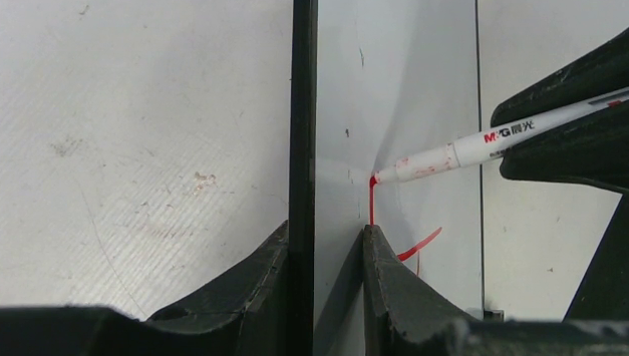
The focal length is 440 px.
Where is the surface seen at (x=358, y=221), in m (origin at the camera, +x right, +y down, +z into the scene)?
(0.015, 0.014, 0.141)

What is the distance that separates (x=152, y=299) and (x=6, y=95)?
0.566 ft

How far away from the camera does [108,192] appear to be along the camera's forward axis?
1.050 feet

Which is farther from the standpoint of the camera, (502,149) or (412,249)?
(412,249)

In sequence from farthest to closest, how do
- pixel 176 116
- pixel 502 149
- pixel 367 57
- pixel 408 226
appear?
pixel 176 116 > pixel 408 226 > pixel 367 57 > pixel 502 149

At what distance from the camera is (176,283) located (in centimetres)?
32.4

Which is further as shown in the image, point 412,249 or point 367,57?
point 412,249

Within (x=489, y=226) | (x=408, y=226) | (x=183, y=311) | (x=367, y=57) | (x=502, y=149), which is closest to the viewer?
(x=183, y=311)

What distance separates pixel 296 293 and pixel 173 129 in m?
0.253

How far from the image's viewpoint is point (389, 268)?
0.101m

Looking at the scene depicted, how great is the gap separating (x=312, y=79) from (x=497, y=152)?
0.209 feet

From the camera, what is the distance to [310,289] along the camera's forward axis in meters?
0.112

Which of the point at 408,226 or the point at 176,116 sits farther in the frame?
the point at 176,116

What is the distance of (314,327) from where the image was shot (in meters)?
0.111

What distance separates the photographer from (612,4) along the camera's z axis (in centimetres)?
45.5

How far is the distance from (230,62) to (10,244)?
199 mm

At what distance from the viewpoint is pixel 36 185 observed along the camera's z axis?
311 millimetres

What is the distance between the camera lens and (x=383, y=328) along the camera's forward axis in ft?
0.224

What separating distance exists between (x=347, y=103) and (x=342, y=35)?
0.86 inches

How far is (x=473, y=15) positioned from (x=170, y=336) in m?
0.421

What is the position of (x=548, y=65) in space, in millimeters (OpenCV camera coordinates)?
(238, -114, 425)

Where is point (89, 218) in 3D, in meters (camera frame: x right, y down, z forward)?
(-0.158, 0.028, 0.316)

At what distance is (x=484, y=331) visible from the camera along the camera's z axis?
3.2cm
